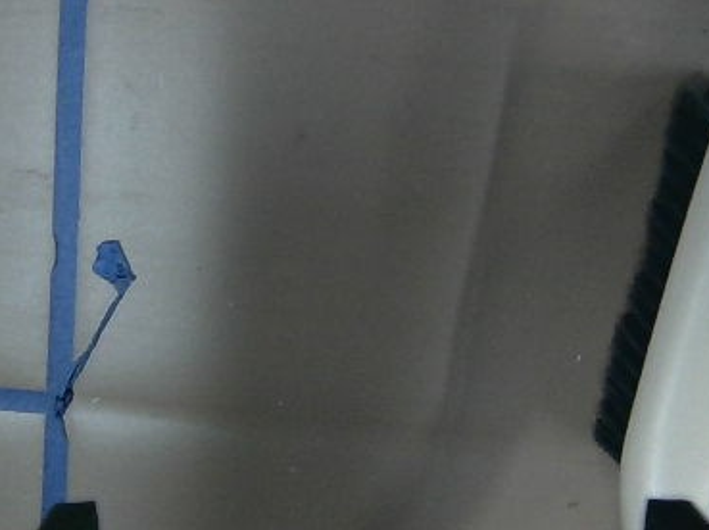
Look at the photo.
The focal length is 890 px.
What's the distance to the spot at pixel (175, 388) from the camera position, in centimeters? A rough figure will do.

36

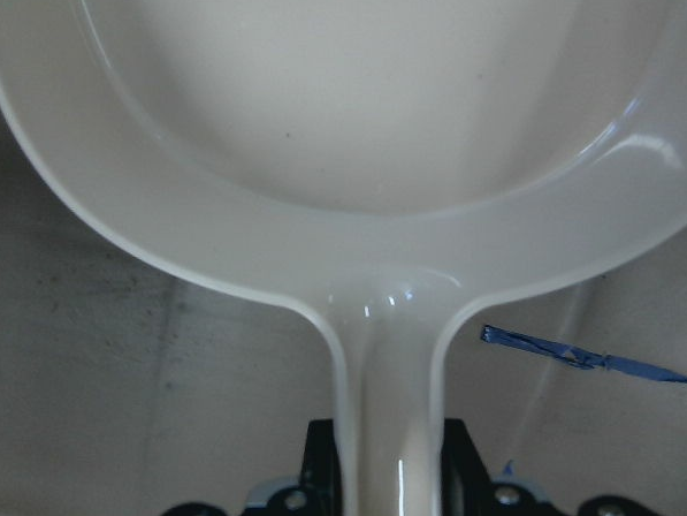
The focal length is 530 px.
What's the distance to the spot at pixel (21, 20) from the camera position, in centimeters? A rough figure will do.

15

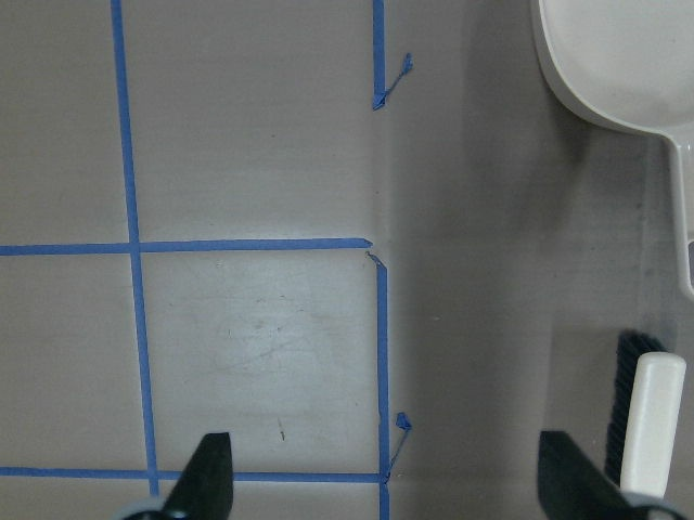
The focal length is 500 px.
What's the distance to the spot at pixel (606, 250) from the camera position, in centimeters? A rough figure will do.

46

